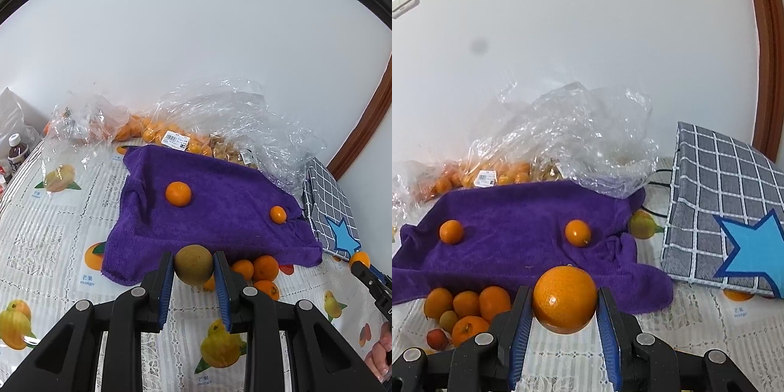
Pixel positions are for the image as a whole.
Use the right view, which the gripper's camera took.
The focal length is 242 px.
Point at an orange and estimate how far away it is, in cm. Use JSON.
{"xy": [565, 299], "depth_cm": 10.0}
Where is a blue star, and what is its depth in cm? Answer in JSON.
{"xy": [766, 250], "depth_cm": 22.4}
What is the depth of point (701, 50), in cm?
33.3
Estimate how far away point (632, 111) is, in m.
0.299
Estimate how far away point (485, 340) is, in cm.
7.2
